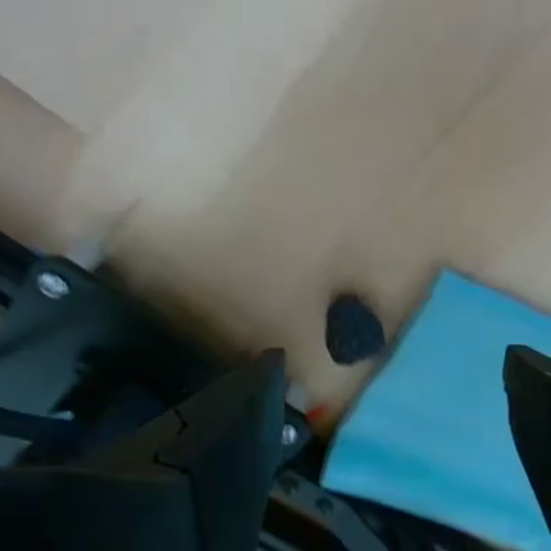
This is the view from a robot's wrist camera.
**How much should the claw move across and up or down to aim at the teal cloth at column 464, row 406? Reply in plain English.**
0.04 meters to the right and 0.06 meters down, then it's aligned.

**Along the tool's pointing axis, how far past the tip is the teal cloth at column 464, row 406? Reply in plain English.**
The teal cloth at column 464, row 406: 0.07 meters.

